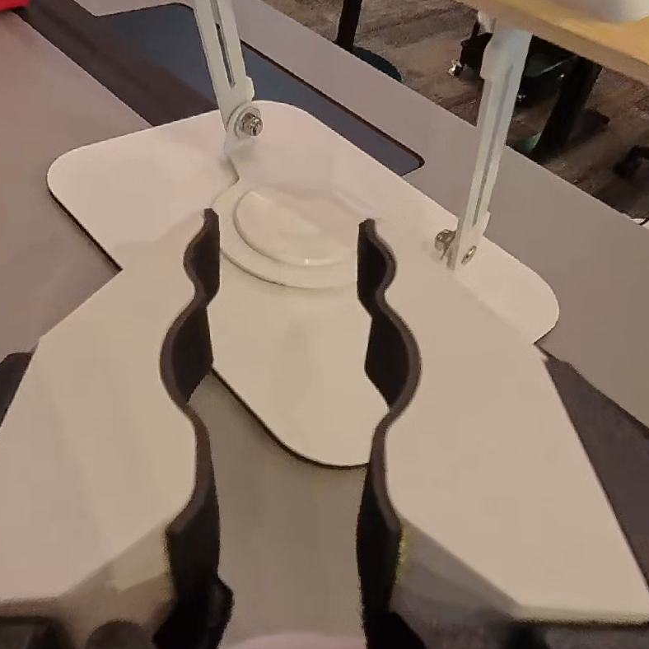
Input: Please give distance of the surface at (86, 362) from the surface at (31, 296). Use a full sentence.
Output: The actual distance between the surface at (86, 362) and the surface at (31, 296) is close to 0.203 m.
Input: The surface at (107, 611) is how far from the surface at (539, 156)? Use a full sentence.
Output: A string stretched from the surface at (539, 156) to the surface at (107, 611) would measure 1.997 m.
Input: I'd like to know the distance between the surface at (363, 604) and the surface at (268, 140). Use a full sentence.
Output: The real-world distance between the surface at (363, 604) and the surface at (268, 140) is approximately 0.257 m.
